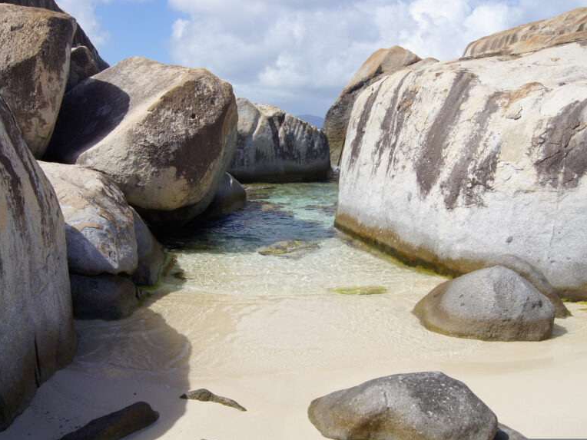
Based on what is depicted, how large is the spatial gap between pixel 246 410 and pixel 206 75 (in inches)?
199

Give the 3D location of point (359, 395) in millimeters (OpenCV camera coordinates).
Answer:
(337, 893, 2723)

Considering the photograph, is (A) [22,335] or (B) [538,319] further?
(B) [538,319]

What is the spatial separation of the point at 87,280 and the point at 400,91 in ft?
14.8

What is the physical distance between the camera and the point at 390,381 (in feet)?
8.98

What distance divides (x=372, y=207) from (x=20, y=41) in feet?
15.6

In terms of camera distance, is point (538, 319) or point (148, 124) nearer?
point (538, 319)

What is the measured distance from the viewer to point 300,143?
54.6 ft

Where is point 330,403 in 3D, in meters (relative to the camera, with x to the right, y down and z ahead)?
(0.20, 0.97, 2.83)

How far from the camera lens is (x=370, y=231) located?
23.3 ft

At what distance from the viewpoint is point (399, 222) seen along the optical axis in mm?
6400

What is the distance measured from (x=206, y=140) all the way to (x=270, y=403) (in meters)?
4.32

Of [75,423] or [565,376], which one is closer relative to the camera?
[75,423]

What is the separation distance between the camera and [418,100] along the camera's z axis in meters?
6.51

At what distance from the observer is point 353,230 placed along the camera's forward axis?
7712 millimetres

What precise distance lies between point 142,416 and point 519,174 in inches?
159

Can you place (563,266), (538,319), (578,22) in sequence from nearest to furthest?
(538,319) → (563,266) → (578,22)

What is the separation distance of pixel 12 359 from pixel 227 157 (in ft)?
19.0

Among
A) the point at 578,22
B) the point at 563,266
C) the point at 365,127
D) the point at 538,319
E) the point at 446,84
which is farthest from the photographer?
the point at 578,22

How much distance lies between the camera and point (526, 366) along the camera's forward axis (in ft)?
11.5

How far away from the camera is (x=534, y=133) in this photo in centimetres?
512

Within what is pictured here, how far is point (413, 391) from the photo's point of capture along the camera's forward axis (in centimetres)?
264

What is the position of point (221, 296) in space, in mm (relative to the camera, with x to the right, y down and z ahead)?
(-695, 735, 5186)
